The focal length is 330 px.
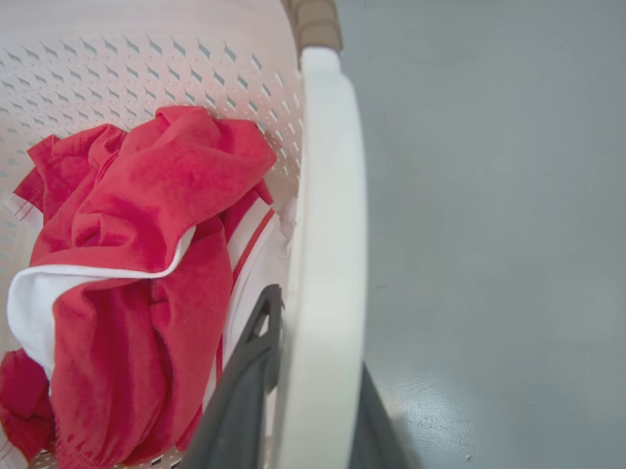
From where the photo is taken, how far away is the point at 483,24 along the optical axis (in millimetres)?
388

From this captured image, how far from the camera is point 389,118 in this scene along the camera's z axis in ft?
1.276

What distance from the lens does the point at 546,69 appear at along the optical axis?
14.64 inches

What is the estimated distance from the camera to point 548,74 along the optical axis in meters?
0.371

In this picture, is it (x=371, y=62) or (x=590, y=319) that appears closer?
(x=590, y=319)

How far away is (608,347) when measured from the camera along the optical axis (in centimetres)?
30.8

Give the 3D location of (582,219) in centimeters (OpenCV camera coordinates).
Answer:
(27.9, -1.5, 35.0)

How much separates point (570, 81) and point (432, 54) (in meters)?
0.151

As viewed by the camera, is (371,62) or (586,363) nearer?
(586,363)

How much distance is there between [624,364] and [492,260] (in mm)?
142

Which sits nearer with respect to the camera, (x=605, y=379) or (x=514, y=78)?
(x=605, y=379)

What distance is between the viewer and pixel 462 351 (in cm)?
32.4

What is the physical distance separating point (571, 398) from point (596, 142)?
0.858 feet

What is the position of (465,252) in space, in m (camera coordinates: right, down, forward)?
(0.159, 0.019, 0.352)

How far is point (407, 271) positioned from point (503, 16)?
321mm

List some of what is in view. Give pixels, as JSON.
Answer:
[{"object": "garment", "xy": [143, 262]}]

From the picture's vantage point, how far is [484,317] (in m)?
0.329

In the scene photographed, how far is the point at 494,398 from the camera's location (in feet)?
1.023
